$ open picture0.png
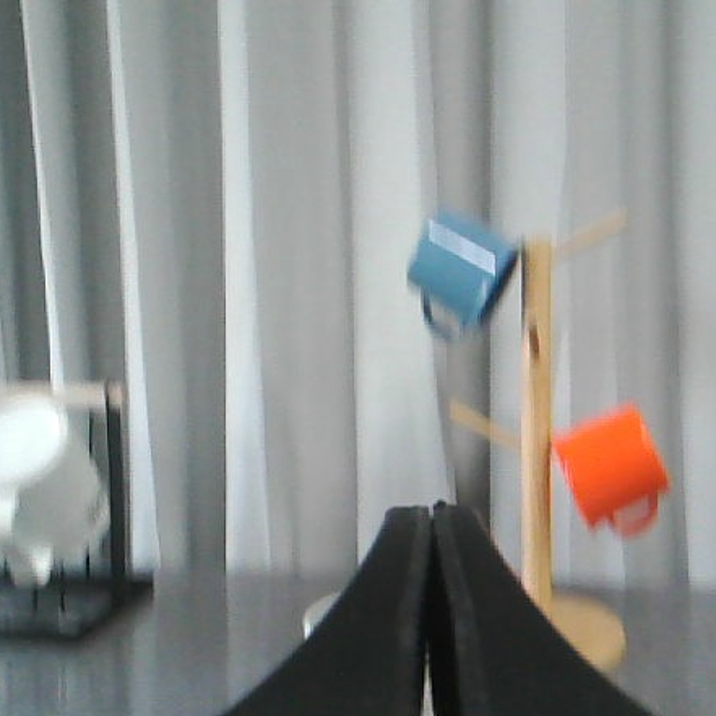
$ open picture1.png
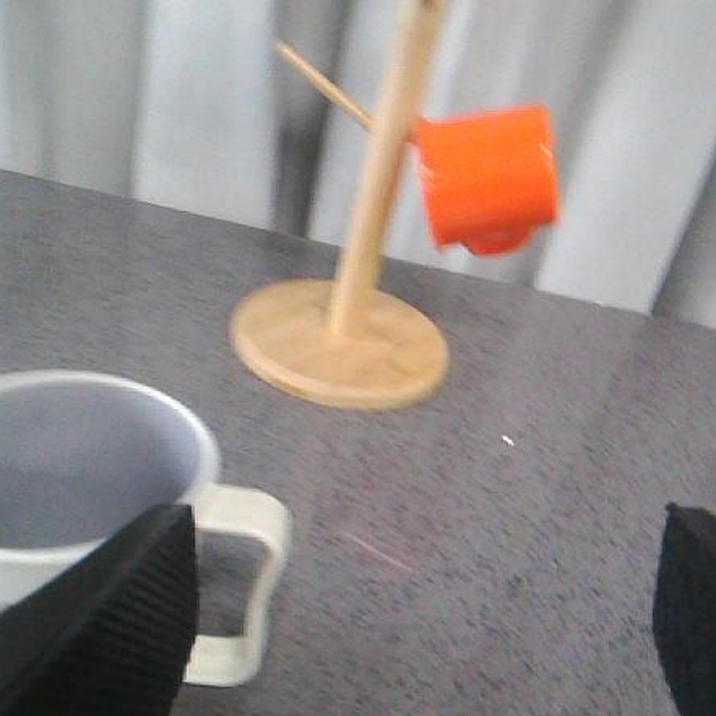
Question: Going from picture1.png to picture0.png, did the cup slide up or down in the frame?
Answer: Down.

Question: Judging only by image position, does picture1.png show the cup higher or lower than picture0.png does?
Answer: Higher.

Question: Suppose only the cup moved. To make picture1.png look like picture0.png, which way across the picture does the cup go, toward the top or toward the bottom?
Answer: Toward the bottom.

